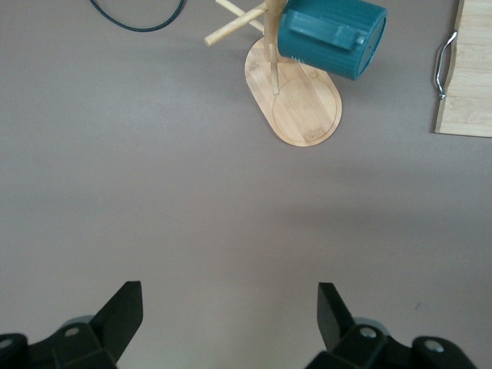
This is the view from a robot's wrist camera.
Operator: Move the jaws to point at the cup at <330, 36>: how far each way? I need it in centimetres.
Robot: 9.2 cm right, 20.2 cm up
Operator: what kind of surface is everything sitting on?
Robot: a plain, smooth grey surface
Operator: Along the approach direction, how far is the cup at <330, 36> past the fingertips? I need it in centimetres.
Robot: 15.2 cm
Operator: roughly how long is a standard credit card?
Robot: about 8.5 cm
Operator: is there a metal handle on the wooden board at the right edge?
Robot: Yes, it has a curved metal handle.
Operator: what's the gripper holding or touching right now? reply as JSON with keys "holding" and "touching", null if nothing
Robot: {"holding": null, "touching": null}
